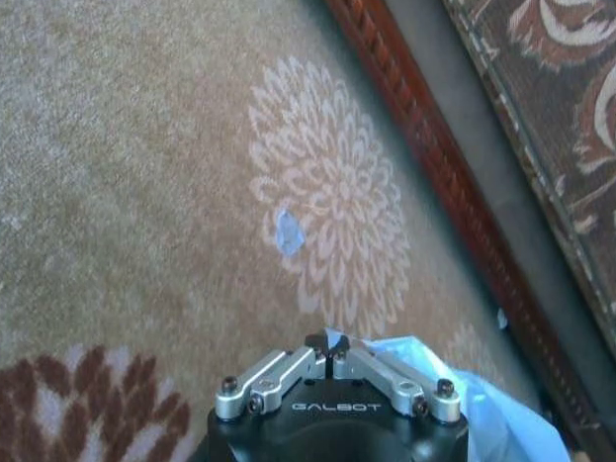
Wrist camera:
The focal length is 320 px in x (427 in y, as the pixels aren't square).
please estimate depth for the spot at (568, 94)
19.4 in from the camera.
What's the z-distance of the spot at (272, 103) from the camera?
That's 21.8 in.
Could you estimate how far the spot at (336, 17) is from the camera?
24.5 in, roughly.
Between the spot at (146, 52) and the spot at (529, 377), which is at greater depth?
Looks like the spot at (529, 377).
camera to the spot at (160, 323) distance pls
Maybe 13.6 in.
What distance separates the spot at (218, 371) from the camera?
I'd estimate 14.8 in.
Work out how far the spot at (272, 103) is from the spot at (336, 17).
My estimate is 7.8 in.
